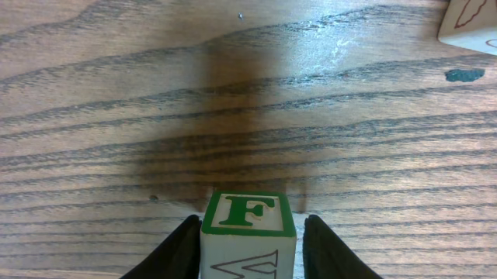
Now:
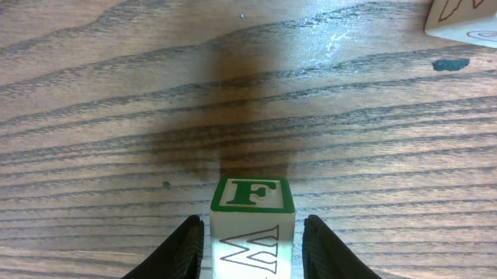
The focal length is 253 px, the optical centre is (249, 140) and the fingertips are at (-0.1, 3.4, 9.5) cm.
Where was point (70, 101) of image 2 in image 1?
[47, 104]
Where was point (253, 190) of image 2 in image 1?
[249, 208]
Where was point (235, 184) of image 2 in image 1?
[229, 200]
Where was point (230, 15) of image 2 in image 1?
[227, 14]
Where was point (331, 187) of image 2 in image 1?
[333, 203]
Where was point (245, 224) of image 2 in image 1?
[239, 248]
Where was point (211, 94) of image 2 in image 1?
[205, 100]
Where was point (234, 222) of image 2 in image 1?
[228, 246]
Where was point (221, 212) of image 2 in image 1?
[213, 235]
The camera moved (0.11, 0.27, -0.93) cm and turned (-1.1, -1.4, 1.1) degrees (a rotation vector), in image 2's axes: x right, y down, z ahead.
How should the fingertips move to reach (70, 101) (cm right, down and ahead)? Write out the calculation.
In image 1: (47, 104)
Lens distortion: small
Without the rotation = (47, 104) rotated by (1.1, 1.4, -1.1) degrees = (56, 104)
Disparity in x = 56 - 70 = -14 px
Pixels from centre = 56 - 249 = -193 px
Depth = (focal length · move right - pixels from centre · move ahead) / disparity = (253 · 0.11 - (-193) · (-0.93)) / (-14) = (27.83 - 179.49) / (-14) = -151.66 / (-14) = 10.8 cm
Right of the camera ≈ -7.8 cm
Down from the camera ≈ -1.7 cm
From the fingertips = (right, down, depth) - fingertips = (-7.8, -1.7, 10.8) - (-0.1, 3.4, 9.5) = (-7.7, -5.1, 1.3) cm
Is that point where the fingertips would close? no
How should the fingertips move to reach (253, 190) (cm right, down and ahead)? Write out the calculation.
In image 1: (249, 208)
Lens distortion: small
Without the rotation = (249, 208) rotated by (1.1, 1.4, -1.1) degrees = (256, 203)
Disparity in y = 203 - 190 = 13 px
Pixels from centre = 203 - 140 = 63 px
Depth = (focal length · move down - pixels from centre · move ahead) / disparity = (253 · 0.27 - 63 · (-0.93)) / 13 = (68.31 - (-58.59)) / 13 = 126.9 / 13 = 9.8 cm
Right of the camera = (x - centre x) · depth / focal length = (253 - 249) · 9.8 / 253 = 0.2 cm
Down from the camera = (y - centre y) · depth / focal length = (190 - 140) · 9.8 / 253 = 1.9 cm
From the fingertips = (right, down, depth) - fingertips = (0.2, 1.9, 9.8) - (-0.1, 3.4, 9.5) = (0.3, -1.5, 0.3) cm
Is that point where the fingertips would close? maybe
